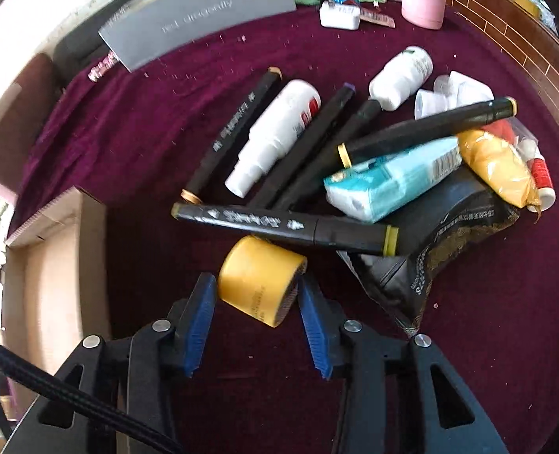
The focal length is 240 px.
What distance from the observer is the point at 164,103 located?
218 millimetres

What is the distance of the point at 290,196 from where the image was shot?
0.147 m

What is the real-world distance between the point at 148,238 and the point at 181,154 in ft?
0.250

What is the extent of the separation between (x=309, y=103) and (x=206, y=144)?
8.9 centimetres

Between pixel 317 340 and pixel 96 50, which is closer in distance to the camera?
pixel 317 340

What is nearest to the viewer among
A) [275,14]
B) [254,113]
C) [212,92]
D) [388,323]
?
[388,323]

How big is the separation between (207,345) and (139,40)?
1.263 feet

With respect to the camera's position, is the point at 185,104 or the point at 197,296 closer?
the point at 197,296

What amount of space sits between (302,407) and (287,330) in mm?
50

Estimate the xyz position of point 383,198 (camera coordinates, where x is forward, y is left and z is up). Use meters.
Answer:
(0.106, -0.049, 0.013)

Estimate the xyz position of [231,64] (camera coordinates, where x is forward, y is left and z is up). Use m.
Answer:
(0.221, 0.049, 0.179)

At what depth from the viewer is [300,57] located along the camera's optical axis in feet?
0.678

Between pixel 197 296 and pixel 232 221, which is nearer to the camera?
pixel 197 296

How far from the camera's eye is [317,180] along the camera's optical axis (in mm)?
148

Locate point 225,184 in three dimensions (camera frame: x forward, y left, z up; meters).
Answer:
(0.167, 0.038, 0.030)

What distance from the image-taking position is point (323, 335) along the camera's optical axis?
7.5cm

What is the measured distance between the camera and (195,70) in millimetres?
231

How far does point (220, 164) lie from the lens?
0.541 ft

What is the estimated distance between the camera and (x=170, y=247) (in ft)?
0.526

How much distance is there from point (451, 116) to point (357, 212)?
91mm

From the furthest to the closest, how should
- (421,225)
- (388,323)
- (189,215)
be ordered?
(189,215)
(388,323)
(421,225)

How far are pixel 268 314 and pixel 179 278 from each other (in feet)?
0.256

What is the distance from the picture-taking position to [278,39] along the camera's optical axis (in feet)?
0.743
